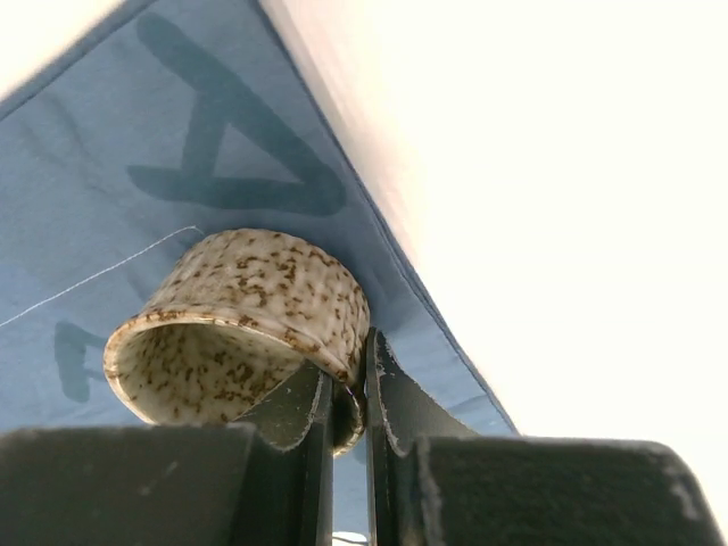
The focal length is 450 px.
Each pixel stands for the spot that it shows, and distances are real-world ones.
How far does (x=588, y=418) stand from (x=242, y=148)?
16.6 centimetres

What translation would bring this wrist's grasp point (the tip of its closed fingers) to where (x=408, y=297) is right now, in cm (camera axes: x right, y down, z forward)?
(1.8, -1.3, -0.4)

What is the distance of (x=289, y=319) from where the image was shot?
0.345 feet

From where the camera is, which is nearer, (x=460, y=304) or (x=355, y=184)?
(x=355, y=184)

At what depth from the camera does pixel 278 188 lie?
0.12 meters

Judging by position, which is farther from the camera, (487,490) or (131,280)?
(131,280)

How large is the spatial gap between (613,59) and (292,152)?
0.256 feet

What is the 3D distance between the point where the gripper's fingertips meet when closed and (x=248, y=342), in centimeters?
3.6

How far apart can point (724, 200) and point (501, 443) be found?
12.3 centimetres

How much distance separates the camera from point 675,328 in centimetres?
14.6

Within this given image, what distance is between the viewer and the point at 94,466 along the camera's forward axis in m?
0.03

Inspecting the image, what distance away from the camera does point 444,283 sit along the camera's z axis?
0.460ft

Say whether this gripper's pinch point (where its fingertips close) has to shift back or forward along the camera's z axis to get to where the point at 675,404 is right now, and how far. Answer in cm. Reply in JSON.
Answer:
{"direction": "forward", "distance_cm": 2.2}

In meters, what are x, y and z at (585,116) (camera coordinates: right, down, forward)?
(0.053, -0.038, 0.106)

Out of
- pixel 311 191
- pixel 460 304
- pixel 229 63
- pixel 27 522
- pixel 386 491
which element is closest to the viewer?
pixel 27 522

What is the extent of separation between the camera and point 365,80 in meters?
0.10

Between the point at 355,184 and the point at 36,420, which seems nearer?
the point at 355,184

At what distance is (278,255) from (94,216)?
60 mm

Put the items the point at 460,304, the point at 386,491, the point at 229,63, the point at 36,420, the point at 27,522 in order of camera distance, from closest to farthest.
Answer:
1. the point at 27,522
2. the point at 386,491
3. the point at 229,63
4. the point at 460,304
5. the point at 36,420

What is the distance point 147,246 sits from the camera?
0.14 meters

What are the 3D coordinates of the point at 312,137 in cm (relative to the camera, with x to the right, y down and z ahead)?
(-1.3, -3.6, 11.3)

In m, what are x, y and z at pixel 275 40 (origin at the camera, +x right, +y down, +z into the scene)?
(-0.020, -0.054, 0.100)

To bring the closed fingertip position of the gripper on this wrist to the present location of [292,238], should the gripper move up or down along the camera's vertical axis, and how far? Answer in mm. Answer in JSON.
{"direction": "up", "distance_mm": 31}

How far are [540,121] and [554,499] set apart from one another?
3.81 inches

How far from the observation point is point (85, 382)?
188 mm

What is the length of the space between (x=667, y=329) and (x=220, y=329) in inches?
5.88

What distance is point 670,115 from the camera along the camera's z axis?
10.4 cm
